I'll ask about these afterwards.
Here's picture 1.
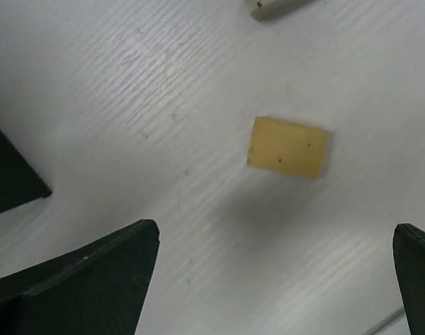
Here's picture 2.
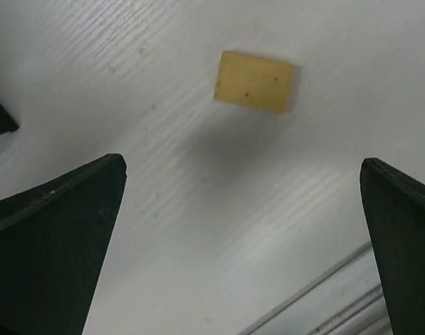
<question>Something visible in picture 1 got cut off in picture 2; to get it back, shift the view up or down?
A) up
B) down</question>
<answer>A) up</answer>
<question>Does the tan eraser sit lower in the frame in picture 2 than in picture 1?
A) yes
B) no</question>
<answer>B) no</answer>
